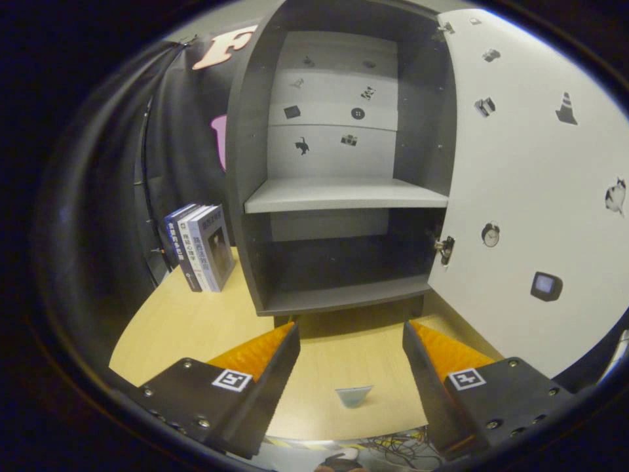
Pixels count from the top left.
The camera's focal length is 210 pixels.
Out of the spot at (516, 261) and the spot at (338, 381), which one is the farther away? Of the spot at (516, 261) and the spot at (338, 381), the more distant from the viewpoint is the spot at (338, 381).
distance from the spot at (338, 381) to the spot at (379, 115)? The real-world distance between the spot at (338, 381) and the spot at (379, 115) is approximately 72.9cm.
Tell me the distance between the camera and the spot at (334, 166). The depth of the spot at (334, 166) is 54.3cm.
